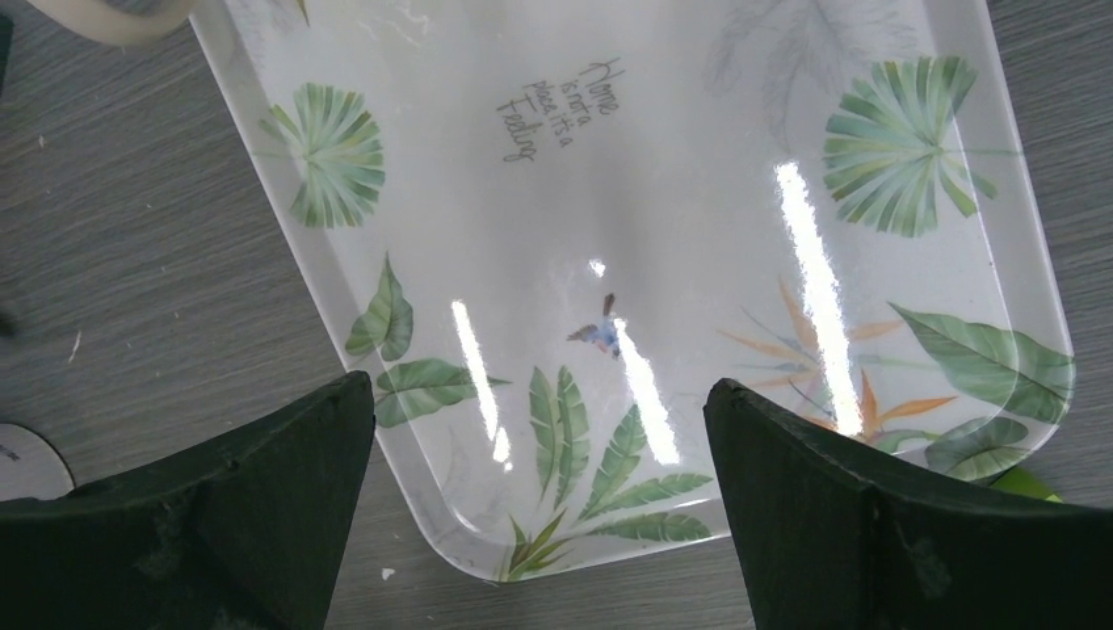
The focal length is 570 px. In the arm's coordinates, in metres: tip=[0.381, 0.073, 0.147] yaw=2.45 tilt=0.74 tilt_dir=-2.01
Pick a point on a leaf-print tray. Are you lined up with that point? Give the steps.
Leaf-print tray: pixel (628, 200)
Spot straight below the gripper: (600, 316)
Error right in the image ≈ 0.012 m
Error up in the image ≈ 0.054 m
Image right, in the arm's axes = (cos(yaw), sin(yaw)) = (cos(2.45), sin(2.45)) = (-0.770, 0.638)
Image up, in the arm's axes = (-sin(yaw), cos(yaw)) = (-0.638, -0.770)
Move = error right × image right + error up × image up = 0.012 × (-0.770, 0.638) + 0.054 × (-0.638, -0.770) = (-0.044, -0.034) m
Target = tip + move = (0.381, 0.073) + (-0.044, -0.034) = (0.337, 0.039) m
Distance to move = √((-0.044)² + (-0.034)²) = 0.056 m
Lined up (within 0.02 m)? 0.056 ≥ 0.02, so no
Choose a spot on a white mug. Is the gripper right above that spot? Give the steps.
White mug: pixel (121, 29)
Spot straight below the gripper: (600, 316)
Error right in the image ≈ -0.141 m
Error up in the image ≈ 0.105 m
Image right, in the arm's axes = (cos(yaw), sin(yaw)) = (cos(2.45), sin(2.45)) = (-0.770, 0.638)
Image up, in the arm's axes = (-sin(yaw), cos(yaw)) = (-0.638, -0.770)
Move = error right × image right + error up × image up = -0.141 × (-0.770, 0.638) + 0.105 × (-0.638, -0.770) = (0.042, -0.171) m
Target = tip + move = (0.381, 0.073) + (0.042, -0.171) = (0.423, -0.098) m
Distance to move = √(0.042² + (-0.171)²) = 0.176 m
Lined up (within 0.02 m)? 0.176 ≥ 0.02, so no
